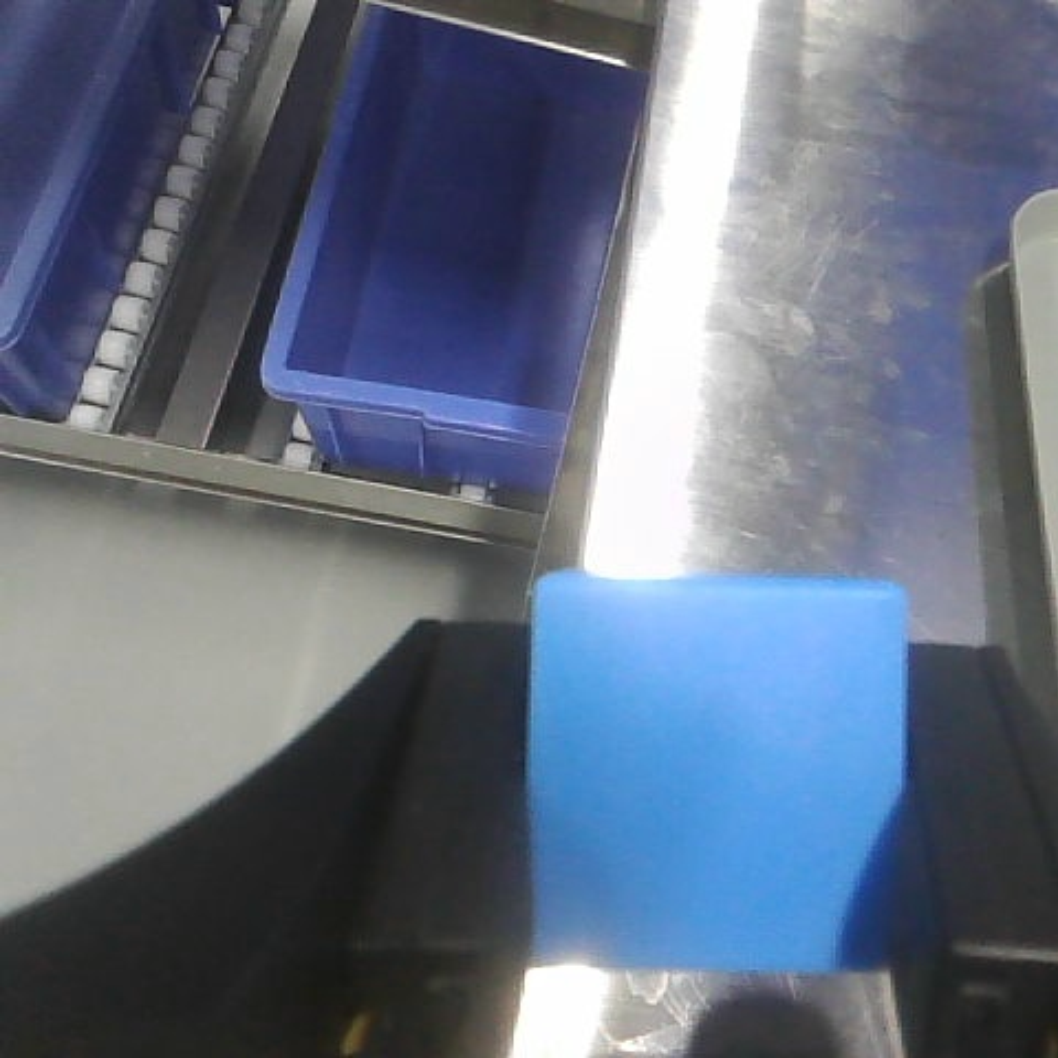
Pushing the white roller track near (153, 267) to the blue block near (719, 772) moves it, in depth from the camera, closer
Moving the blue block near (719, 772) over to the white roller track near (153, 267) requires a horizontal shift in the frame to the left.
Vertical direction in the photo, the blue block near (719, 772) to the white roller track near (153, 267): up.
